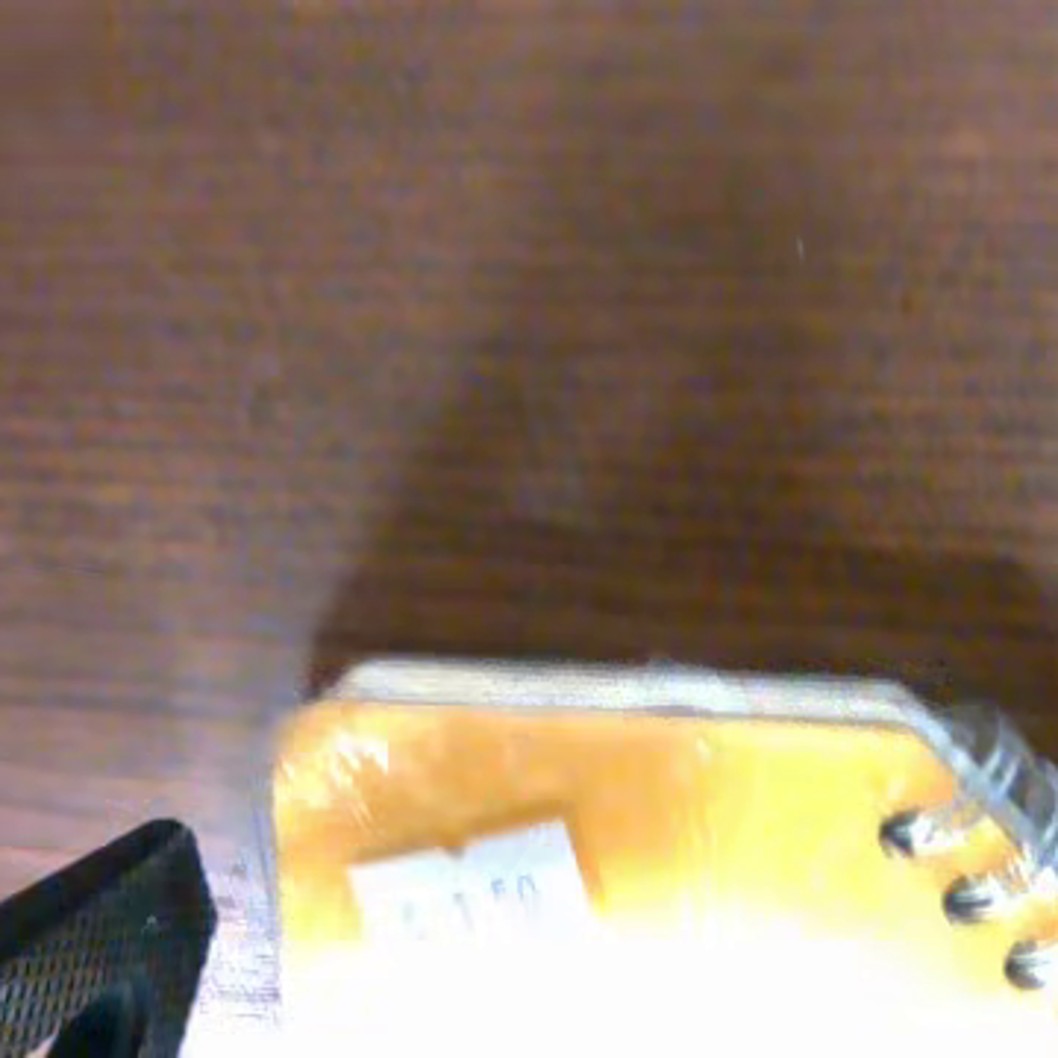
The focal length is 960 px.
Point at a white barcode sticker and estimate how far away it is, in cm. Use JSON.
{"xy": [504, 886], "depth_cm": 8.6}
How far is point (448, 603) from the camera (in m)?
0.102
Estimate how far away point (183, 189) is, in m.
0.096
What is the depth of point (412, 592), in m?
0.102
